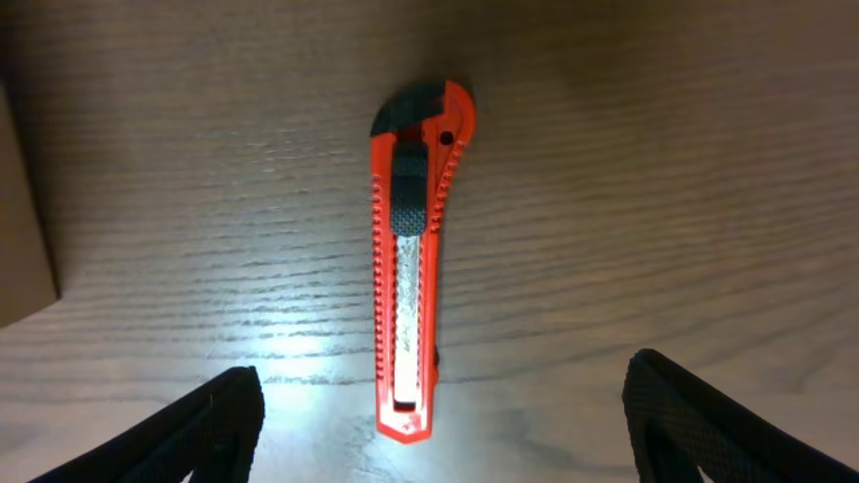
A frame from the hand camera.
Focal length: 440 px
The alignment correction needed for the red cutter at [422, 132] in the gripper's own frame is 2 mm left and 41 mm up.
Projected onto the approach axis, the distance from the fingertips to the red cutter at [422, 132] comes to 86 mm.
